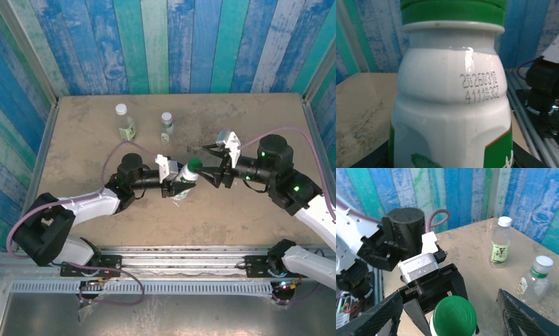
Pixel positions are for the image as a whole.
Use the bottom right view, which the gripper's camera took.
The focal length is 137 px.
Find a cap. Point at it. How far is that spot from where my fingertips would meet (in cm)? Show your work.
Where the fingertips would meet: pixel (449, 297), depth ≈ 9.6 cm
Cap: pixel (454, 315), depth ≈ 11.9 cm
Ahead = object depth - fingertip depth = 11.9 - 9.6 = 2.3 cm
Right of the fingertips ≈ 0.5 cm
Down from the fingertips ≈ 2.3 cm
Straight-line distance = √(ahead² + right² + down²) = √(2.3² + 0.5² + 2.3²) = 3.3 cm
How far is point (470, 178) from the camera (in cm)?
73.1
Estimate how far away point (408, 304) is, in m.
0.188
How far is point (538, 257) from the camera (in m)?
0.346
